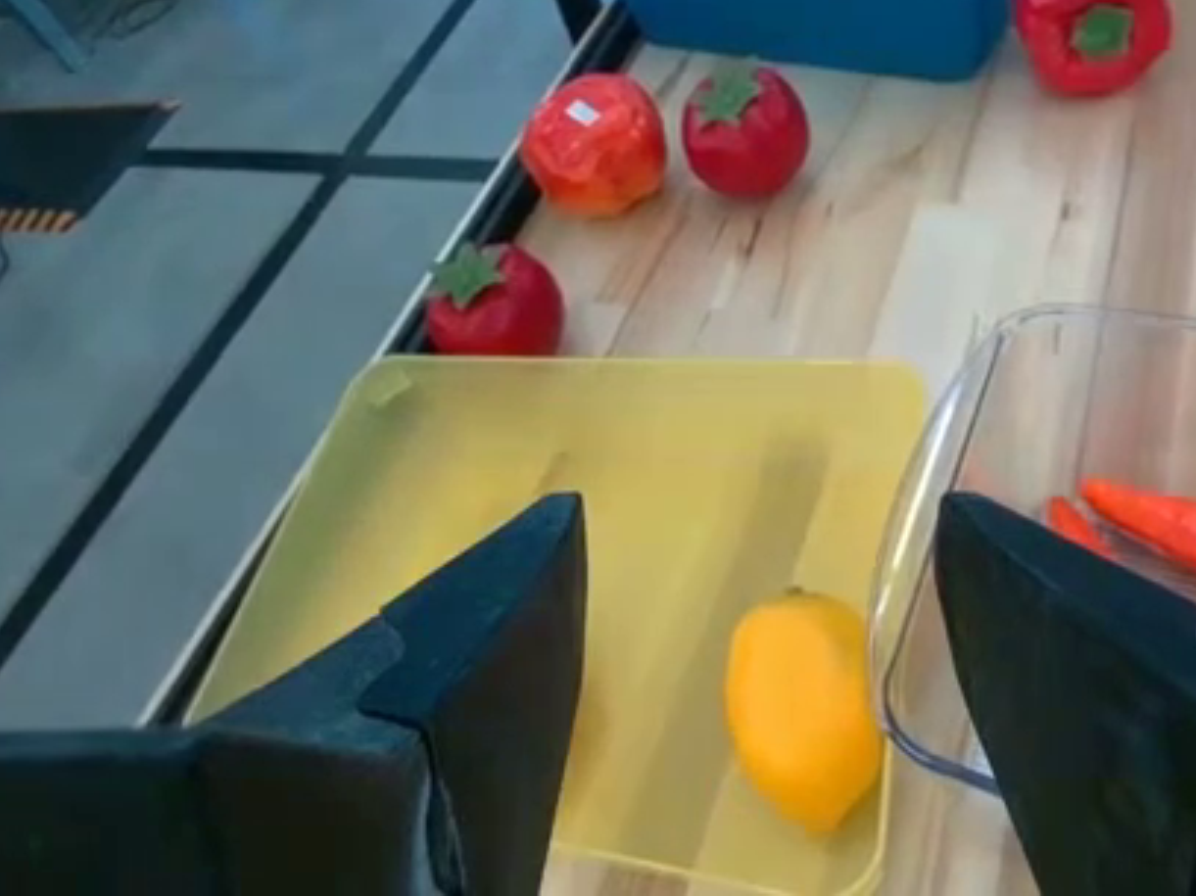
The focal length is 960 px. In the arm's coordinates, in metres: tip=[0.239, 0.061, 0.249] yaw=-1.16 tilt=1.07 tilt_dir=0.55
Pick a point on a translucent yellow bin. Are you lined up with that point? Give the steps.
Translucent yellow bin: at (733, 456)
Where the gripper would land if lowered vertically: below the image
Gap right in the image: about -0.046 m
Gap up in the image: about 0.191 m
Image right, in the arm's axes = (cos(yaw), sin(yaw)) = (cos(-1.16), sin(-1.16)) = (0.399, -0.917)
Image up, in the arm's axes = (-sin(yaw), cos(yaw)) = (0.917, 0.399)
Move = gap right * image right + gap up * image up = -0.046 * (0.399, -0.917) + 0.191 * (0.917, 0.399) = (0.157, 0.118) m
New position = tip + move = (0.239, 0.061) + (0.157, 0.118) = (0.396, 0.179) m
Length of the move = sqrt(0.157^2 + 0.118^2) = 0.196 m
Lined up (within 0.02 m)? 0.196 >= 0.02, so no
